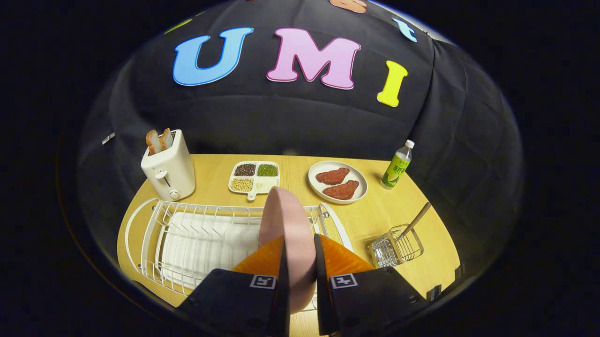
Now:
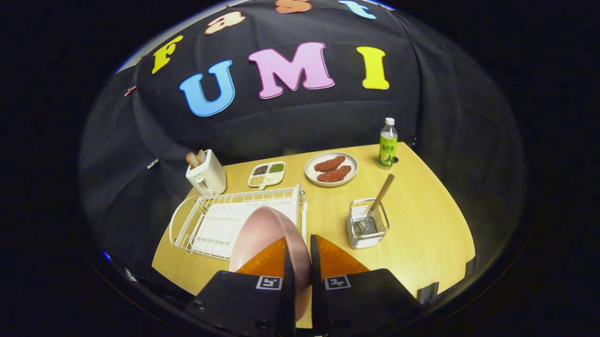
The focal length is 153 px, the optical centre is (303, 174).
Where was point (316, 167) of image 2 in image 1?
[318, 177]
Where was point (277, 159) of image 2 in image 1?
[266, 158]
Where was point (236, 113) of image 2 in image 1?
[228, 90]
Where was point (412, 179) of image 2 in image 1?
[411, 203]
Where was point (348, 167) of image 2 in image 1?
[356, 183]
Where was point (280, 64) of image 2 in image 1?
[307, 49]
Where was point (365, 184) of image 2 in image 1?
[374, 204]
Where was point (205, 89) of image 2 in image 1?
[203, 53]
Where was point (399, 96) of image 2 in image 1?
[401, 116]
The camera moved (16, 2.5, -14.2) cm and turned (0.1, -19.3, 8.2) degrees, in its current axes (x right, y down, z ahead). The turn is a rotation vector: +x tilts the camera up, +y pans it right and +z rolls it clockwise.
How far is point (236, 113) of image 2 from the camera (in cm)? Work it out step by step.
Same point in image 1: (228, 90)
Lens distortion: too large to triangulate
Depth by eye ≈ 63.2 cm
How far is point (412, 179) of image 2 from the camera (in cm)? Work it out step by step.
Same point in image 1: (411, 203)
Lens distortion: too large to triangulate
Depth by eye ≈ 44.4 cm
